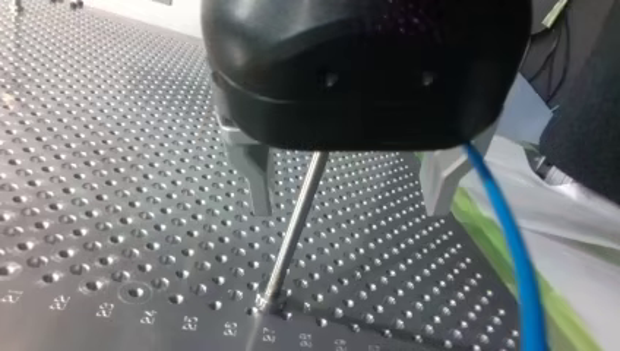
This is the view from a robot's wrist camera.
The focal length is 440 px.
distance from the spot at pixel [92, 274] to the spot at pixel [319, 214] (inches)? 7.0 inches
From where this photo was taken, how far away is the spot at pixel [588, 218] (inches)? 24.4 inches
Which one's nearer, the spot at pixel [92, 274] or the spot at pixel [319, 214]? the spot at pixel [92, 274]
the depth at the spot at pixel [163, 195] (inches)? 12.2 inches
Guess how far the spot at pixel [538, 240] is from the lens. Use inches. 18.1 inches
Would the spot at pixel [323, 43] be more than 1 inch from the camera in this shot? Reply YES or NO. YES
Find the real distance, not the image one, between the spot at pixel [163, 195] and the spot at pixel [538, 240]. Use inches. 14.6 inches
